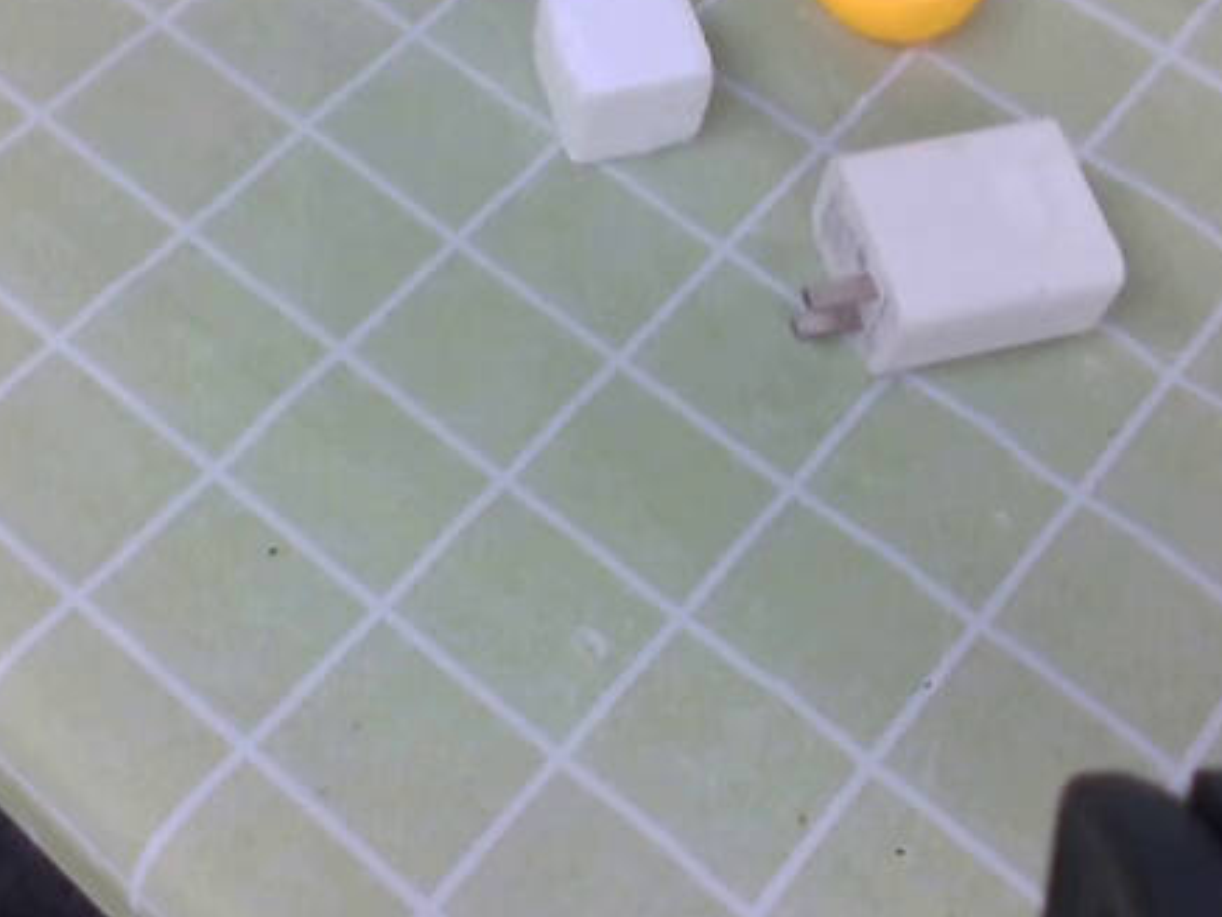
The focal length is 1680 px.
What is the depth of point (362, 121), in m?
0.414
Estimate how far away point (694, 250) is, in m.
0.401
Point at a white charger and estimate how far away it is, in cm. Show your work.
Position in the image: (966, 244)
Edges: (830, 270), (1102, 220)
Size in the image = √((1102 − 830)² + (270 − 220)²) = 277 px
Physical size ≈ 5.9 cm
Distance from the camera = focal length × physical size ÷ size in the image = 1680 × 5.9 ÷ 277 = 35.8 cm
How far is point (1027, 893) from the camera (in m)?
0.336
